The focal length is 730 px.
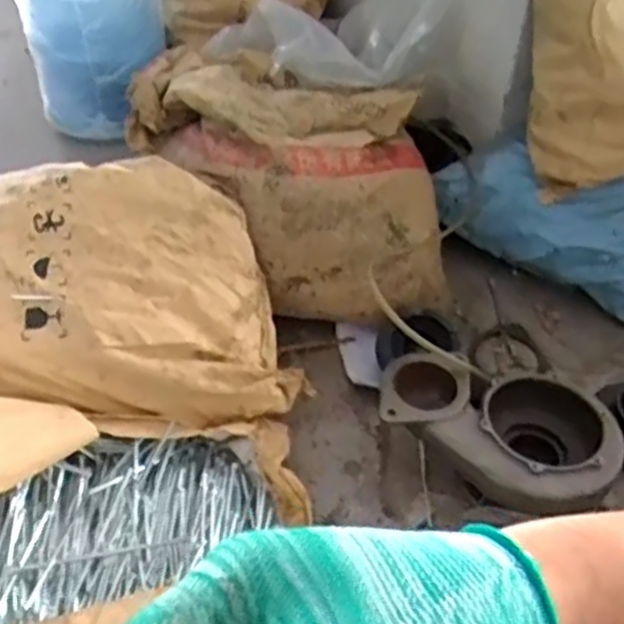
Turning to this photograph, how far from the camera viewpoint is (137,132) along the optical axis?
122.7 centimetres

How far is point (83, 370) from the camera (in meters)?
0.870

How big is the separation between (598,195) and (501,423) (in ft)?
1.292

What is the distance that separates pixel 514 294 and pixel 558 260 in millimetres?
106

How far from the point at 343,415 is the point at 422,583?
833 mm

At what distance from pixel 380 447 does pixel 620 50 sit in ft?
2.026

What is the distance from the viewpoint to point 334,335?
3.673 feet

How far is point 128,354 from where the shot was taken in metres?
0.859

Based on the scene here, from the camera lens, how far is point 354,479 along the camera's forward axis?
95.3cm

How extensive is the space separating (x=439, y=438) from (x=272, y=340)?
0.255 metres

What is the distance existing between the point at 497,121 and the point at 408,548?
3.699 ft

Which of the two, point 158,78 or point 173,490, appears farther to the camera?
point 158,78

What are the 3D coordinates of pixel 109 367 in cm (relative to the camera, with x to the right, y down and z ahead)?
(-24.1, 6.6, 86.7)

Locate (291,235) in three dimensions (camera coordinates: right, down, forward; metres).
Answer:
(-0.030, -0.107, 1.014)

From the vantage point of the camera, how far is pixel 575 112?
1.057 meters

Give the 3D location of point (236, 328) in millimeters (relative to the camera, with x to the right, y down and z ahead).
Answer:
(-98, 22, 941)

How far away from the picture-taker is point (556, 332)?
1139mm

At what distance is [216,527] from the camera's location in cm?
84.5

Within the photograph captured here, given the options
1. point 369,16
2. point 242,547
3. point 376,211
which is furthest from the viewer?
point 369,16

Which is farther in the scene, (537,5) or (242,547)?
(537,5)

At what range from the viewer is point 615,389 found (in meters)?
1.008

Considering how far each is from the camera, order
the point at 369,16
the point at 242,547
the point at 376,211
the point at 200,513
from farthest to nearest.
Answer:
the point at 369,16 → the point at 376,211 → the point at 200,513 → the point at 242,547

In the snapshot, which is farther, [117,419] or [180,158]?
[180,158]
